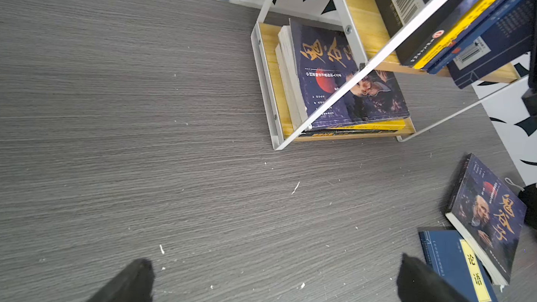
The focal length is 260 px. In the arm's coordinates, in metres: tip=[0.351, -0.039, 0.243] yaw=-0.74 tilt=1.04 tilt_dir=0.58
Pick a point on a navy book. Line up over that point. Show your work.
Navy book: at (373, 102)
Where the gripper would land: (188, 283)
Offset right in the image ≈ 0.230 m
Offset up in the image ≈ 0.230 m
Image right, in the arm's axes = (cos(yaw), sin(yaw)) = (cos(-0.74), sin(-0.74)) = (0.738, -0.674)
Image up, in the arm's axes = (-sin(yaw), cos(yaw)) = (0.674, 0.738)
Move = offset right * image right + offset up * image up = 0.230 * (0.738, -0.674) + 0.230 * (0.674, 0.738) = (0.325, 0.015) m
New position = tip + move = (0.351, -0.039) + (0.325, 0.015) = (0.676, -0.024) m
Distance to move = sqrt(0.325^2 + 0.015^2) = 0.325 m
Lined up before moving (within 0.02 m)? 0.325 >= 0.02, so no
